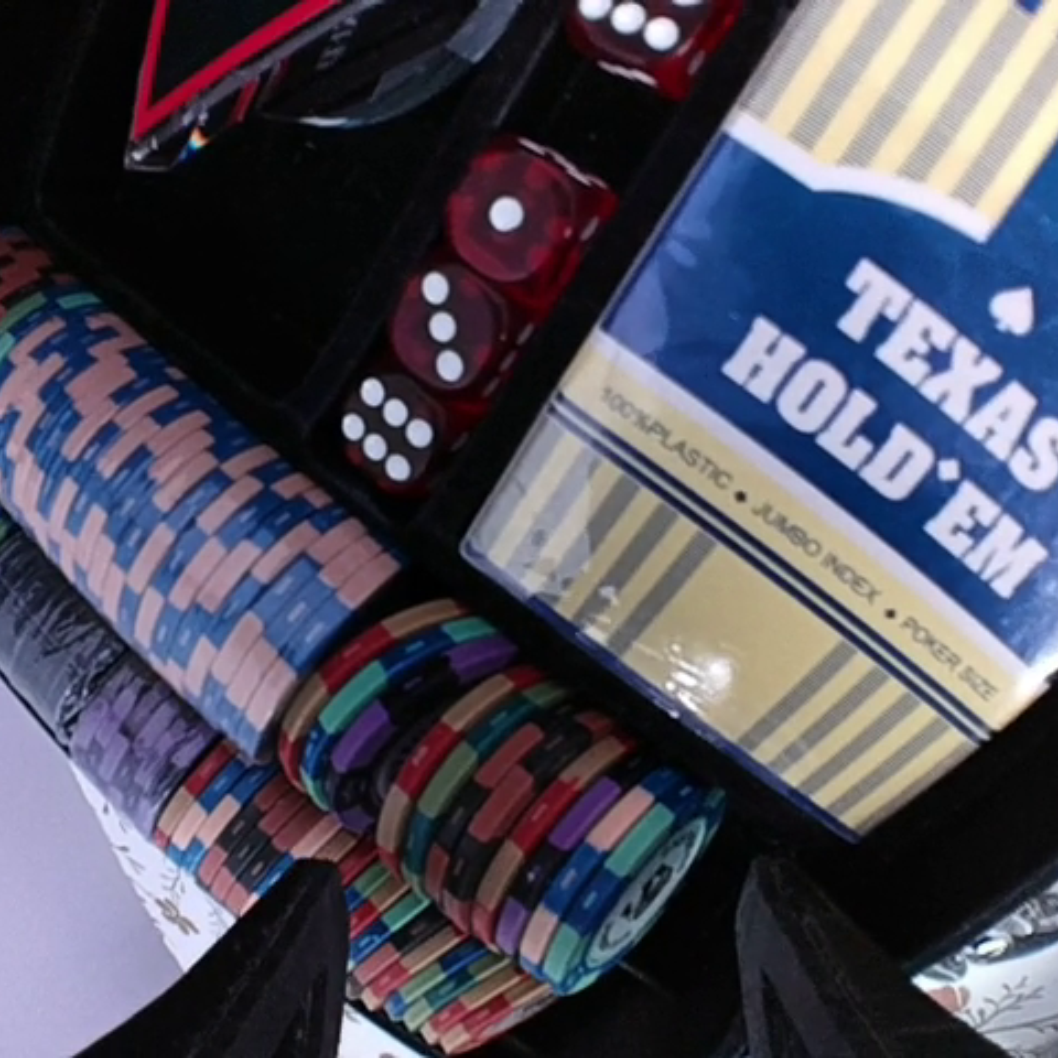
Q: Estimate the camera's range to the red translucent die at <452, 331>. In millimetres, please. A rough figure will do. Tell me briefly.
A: I'd say 88 millimetres.
